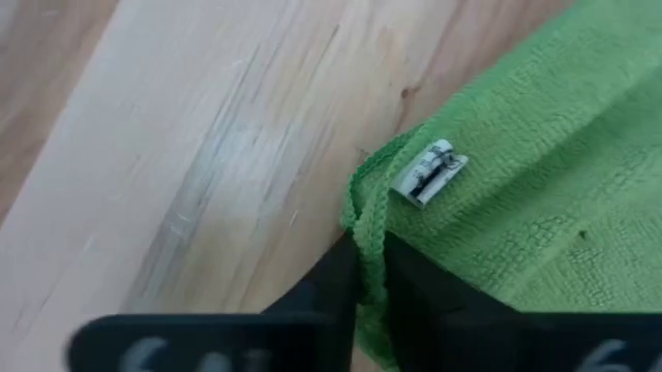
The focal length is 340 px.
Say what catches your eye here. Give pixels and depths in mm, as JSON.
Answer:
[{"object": "small white label", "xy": [428, 172], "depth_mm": 102}]

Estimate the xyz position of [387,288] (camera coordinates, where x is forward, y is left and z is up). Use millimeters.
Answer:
(89, -14, -26)

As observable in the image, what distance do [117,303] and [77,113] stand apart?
0.06 meters

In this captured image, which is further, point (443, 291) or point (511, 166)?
point (511, 166)

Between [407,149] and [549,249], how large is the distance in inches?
2.09

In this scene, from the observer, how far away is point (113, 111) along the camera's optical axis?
10.6cm

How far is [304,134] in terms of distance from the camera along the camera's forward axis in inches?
4.30

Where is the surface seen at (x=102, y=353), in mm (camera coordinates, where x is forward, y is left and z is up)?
(36, 25, -18)

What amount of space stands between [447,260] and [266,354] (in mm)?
78

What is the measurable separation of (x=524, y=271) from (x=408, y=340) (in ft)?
0.16

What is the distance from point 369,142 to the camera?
11.0cm

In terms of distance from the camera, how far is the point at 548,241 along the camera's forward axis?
0.10 metres

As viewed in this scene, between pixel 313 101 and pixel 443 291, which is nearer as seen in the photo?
pixel 443 291

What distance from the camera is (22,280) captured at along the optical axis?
0.342 feet

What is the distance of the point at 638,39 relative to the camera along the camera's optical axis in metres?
0.10

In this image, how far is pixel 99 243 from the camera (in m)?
0.11

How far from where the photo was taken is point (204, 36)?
0.11 metres
